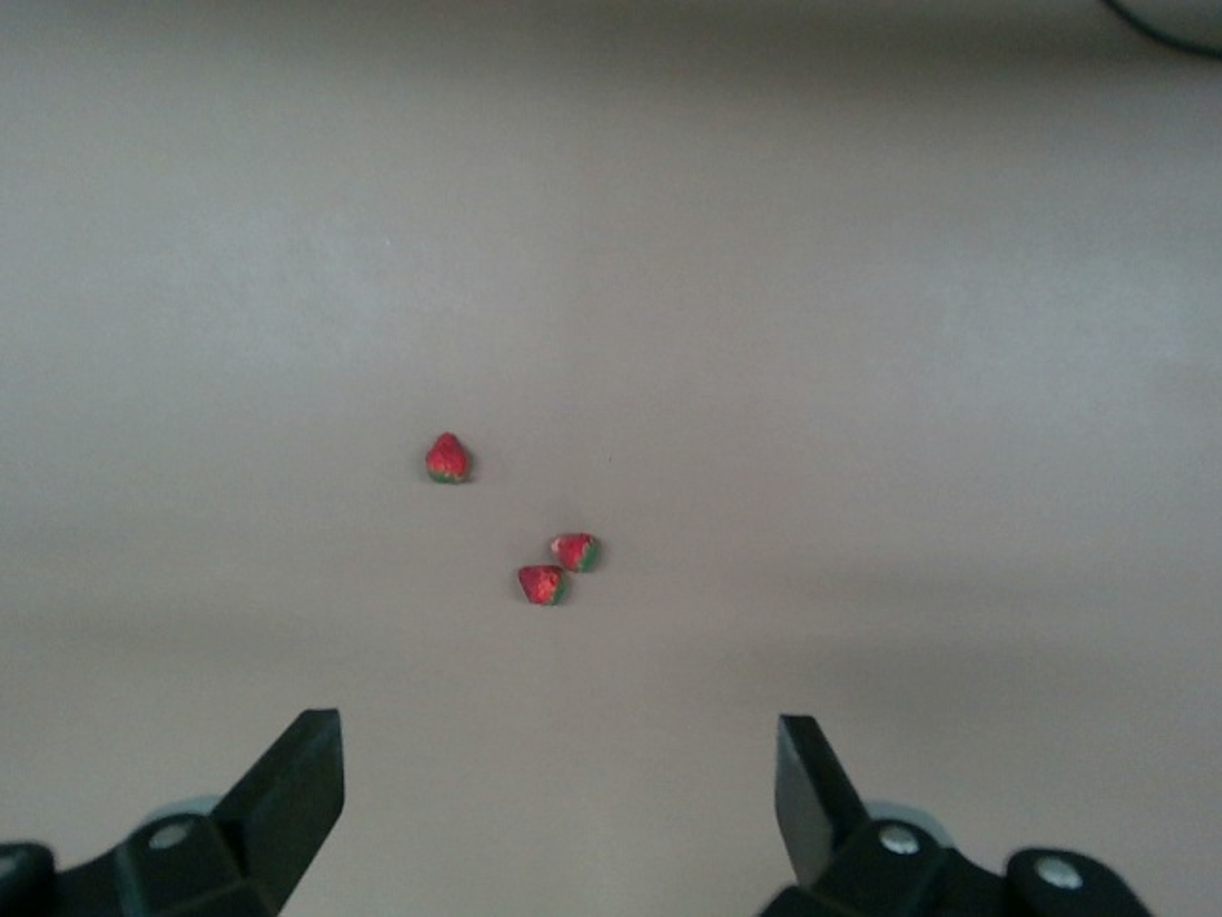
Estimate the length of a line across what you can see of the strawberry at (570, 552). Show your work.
Physical size: about 3.8 cm
Edge pixels: (550, 552), (598, 552)
Size in the image = 598 - 550 = 48 px
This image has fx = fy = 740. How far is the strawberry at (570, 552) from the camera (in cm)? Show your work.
Depth = focal length * physical size / size in the image = 740 * 3.8 / 48 = 58.6 cm
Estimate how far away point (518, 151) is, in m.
0.568
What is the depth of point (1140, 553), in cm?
59.8
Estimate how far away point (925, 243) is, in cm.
57.4
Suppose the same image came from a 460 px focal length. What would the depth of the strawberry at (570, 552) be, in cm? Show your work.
Depth = focal length * physical size / size in the image = 460 * 3.8 / 48 = 36.4 cm
